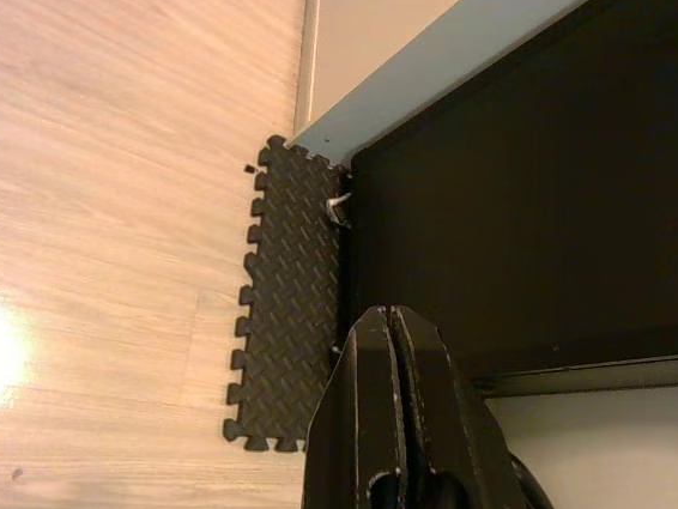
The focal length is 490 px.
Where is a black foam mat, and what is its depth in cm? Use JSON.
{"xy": [288, 311], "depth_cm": 85.3}
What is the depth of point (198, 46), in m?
0.918
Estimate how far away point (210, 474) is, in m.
0.718
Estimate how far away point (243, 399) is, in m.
0.763
